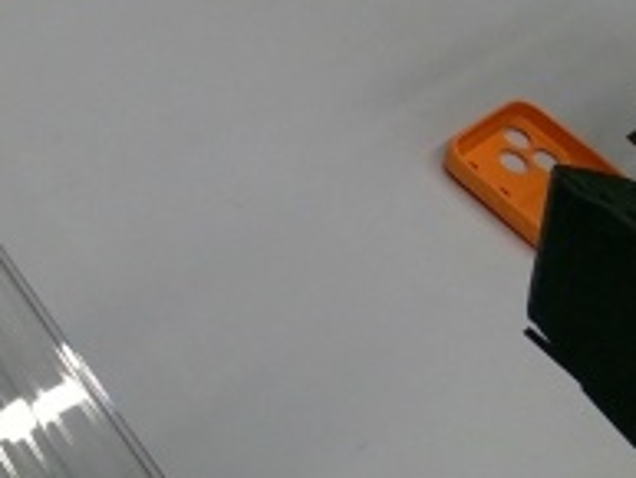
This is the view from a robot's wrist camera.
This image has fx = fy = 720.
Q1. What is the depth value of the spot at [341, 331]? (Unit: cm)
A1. 29.8

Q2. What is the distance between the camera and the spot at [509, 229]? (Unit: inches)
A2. 14.3

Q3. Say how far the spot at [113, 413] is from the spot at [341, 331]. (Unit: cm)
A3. 13.7

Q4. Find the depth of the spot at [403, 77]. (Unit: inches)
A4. 16.4

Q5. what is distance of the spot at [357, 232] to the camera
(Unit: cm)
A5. 33.4

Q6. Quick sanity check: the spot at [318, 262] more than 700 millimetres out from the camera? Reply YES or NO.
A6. NO

